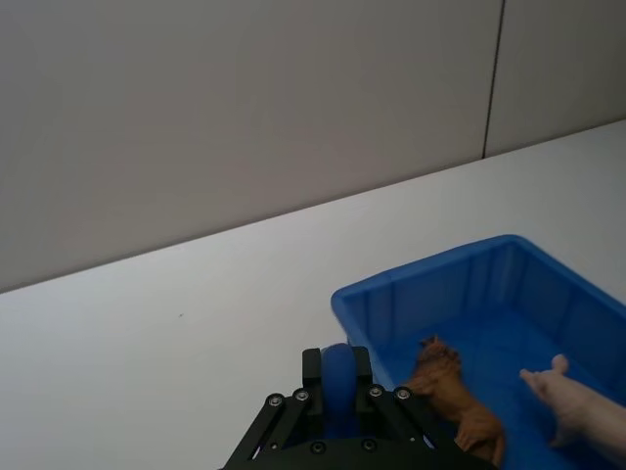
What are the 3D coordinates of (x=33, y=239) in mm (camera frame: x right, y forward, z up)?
(-318, 432, -11)

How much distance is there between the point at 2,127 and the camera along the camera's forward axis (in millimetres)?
372

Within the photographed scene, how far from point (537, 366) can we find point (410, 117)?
0.36m

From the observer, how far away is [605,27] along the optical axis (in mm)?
580

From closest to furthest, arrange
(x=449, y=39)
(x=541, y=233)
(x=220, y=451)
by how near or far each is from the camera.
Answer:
(x=220, y=451) → (x=541, y=233) → (x=449, y=39)

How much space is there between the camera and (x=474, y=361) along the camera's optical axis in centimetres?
30.3

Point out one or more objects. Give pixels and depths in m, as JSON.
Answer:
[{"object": "pink doll", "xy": [587, 406], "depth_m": 0.222}, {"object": "box", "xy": [421, 269], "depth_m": 0.298}, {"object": "brown doll", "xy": [452, 392], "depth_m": 0.252}]

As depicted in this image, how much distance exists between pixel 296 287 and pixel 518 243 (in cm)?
21.0

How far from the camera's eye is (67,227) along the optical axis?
440mm

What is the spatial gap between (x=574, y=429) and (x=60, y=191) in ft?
1.64

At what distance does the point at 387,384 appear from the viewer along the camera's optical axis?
217 millimetres

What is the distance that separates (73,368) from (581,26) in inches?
30.34

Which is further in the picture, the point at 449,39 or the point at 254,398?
the point at 449,39

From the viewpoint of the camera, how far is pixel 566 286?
0.922 ft

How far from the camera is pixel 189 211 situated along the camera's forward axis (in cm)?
48.5

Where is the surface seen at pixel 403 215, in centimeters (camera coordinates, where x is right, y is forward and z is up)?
(11.4, 49.5, 1.7)

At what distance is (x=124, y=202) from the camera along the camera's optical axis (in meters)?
0.45

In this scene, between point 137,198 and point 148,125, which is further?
point 137,198
